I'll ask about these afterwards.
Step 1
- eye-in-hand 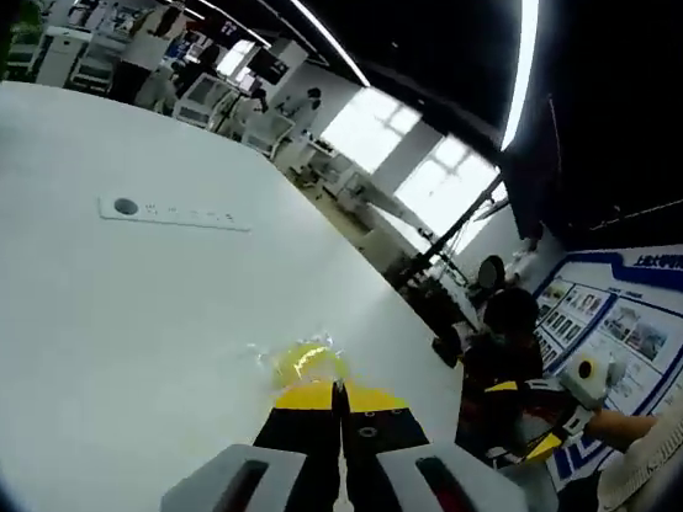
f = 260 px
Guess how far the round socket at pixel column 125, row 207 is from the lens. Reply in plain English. It's 11 inches away.
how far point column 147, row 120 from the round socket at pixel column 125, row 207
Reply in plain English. That's roughly 19 inches.
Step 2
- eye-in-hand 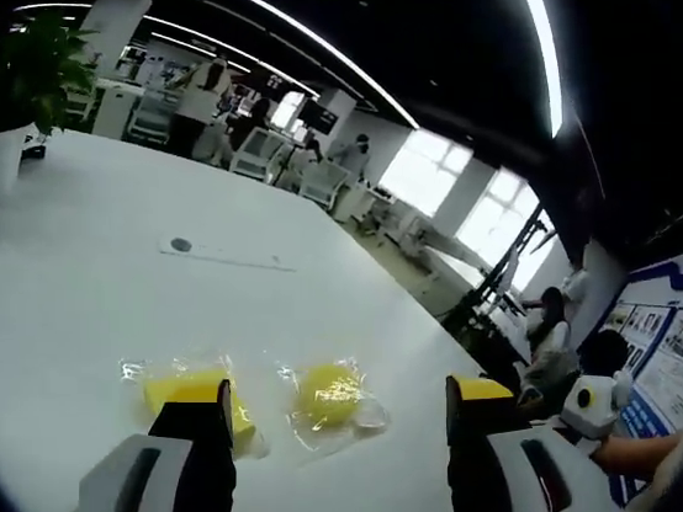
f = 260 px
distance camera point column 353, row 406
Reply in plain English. About 11 inches.
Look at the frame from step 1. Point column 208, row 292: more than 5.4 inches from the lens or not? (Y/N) Y.
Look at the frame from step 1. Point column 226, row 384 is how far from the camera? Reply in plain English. That's 9 inches.
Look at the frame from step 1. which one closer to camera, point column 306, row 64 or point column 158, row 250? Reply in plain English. That would be point column 158, row 250.
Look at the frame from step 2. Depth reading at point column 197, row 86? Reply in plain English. Somewhere near 72 inches.
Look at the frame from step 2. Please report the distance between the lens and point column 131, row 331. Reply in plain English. It's about 9 inches away.
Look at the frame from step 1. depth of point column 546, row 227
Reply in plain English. I'd estimate 145 inches.
